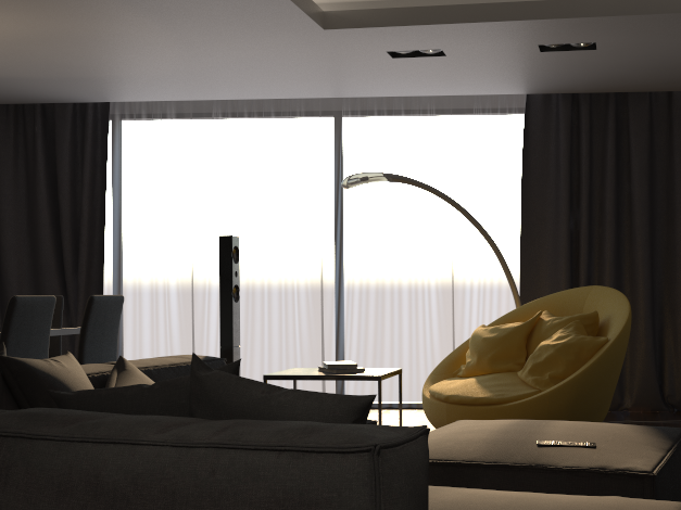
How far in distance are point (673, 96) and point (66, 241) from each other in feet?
16.6

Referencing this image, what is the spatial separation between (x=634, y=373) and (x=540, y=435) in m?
4.18

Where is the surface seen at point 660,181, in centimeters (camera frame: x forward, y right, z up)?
(731, 252, 59)

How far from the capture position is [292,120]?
321 inches

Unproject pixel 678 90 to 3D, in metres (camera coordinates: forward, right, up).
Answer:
(7.05, 2.56, 1.26)

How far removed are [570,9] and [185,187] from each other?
4073 mm

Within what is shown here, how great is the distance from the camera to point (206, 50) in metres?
6.26

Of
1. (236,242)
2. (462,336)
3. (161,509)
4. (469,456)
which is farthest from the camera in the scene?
(462,336)

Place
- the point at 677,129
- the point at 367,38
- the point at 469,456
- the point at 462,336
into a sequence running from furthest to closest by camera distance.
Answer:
1. the point at 462,336
2. the point at 677,129
3. the point at 367,38
4. the point at 469,456

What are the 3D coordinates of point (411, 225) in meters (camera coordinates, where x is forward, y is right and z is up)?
(7.99, 0.59, 0.25)

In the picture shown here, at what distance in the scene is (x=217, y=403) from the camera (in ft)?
7.53

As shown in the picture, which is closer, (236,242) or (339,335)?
(236,242)

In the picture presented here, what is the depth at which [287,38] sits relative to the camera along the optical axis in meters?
5.91

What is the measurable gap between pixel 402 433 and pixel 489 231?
6.02 metres

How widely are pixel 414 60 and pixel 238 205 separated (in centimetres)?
244

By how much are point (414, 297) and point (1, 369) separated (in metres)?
4.87

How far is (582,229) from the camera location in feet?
24.0

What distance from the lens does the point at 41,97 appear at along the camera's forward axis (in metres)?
7.87

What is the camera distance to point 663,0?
5.13 metres

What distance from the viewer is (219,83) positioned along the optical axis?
7198 mm

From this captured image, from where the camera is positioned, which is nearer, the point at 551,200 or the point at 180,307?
the point at 551,200

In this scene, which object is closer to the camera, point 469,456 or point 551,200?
point 469,456

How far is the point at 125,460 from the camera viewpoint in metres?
2.04
